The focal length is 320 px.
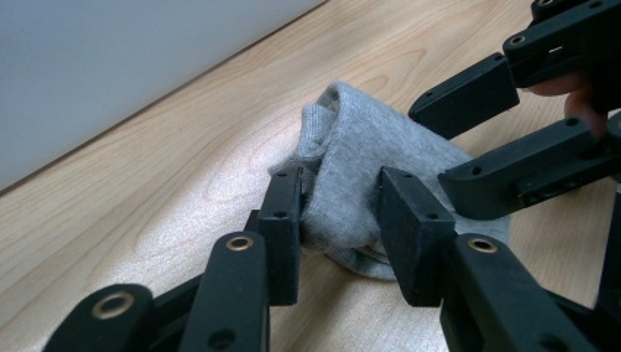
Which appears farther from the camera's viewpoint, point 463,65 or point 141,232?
point 463,65

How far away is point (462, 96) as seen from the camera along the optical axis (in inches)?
4.91

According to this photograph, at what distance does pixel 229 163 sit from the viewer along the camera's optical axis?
12.9cm

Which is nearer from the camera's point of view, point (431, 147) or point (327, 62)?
point (431, 147)

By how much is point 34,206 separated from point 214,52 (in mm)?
95

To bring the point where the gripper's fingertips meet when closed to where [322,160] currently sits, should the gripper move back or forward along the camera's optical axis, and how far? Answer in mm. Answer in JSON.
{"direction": "back", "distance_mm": 30}

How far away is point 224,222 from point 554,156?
0.347ft

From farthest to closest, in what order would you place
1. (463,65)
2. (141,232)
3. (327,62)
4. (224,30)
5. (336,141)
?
(463,65), (327,62), (224,30), (141,232), (336,141)

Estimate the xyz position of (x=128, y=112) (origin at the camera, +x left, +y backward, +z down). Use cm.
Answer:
(7.4, -12.8, -2.6)

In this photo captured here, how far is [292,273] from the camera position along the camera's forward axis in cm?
6.9

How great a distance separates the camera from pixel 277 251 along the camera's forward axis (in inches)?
2.69

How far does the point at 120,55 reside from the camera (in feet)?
0.356

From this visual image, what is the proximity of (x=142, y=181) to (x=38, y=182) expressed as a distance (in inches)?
1.29

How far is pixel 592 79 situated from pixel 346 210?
0.368ft

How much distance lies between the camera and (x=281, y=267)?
0.069 m

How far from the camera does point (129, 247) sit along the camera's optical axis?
10.3cm

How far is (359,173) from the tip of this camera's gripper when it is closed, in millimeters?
28

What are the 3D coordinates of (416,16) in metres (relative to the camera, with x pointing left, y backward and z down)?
(-0.079, -0.236, -0.119)

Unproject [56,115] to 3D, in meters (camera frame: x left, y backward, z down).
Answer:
(0.083, -0.102, -0.020)

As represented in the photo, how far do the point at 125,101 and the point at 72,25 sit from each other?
3.7cm

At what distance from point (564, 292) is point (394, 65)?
0.142 m

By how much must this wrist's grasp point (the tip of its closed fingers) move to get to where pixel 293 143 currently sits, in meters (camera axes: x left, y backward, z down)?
(0.017, -0.029, -0.022)

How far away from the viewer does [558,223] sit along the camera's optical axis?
0.487ft

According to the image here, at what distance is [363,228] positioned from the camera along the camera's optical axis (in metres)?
0.085

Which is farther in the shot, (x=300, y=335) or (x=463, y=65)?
(x=463, y=65)

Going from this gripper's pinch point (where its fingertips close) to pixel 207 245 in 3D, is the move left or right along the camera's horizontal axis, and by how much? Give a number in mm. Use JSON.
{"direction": "left", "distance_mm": 45}

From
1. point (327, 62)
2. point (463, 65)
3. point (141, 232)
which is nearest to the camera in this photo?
point (141, 232)
